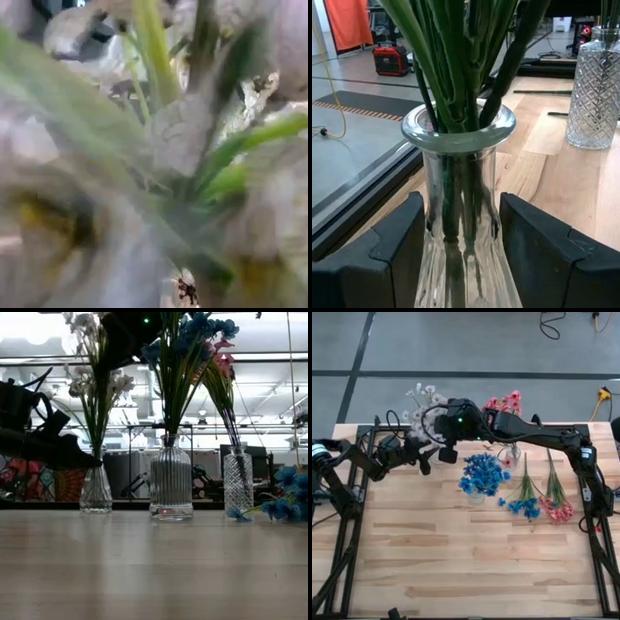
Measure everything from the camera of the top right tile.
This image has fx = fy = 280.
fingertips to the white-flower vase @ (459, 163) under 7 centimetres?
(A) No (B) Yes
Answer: (B) Yes
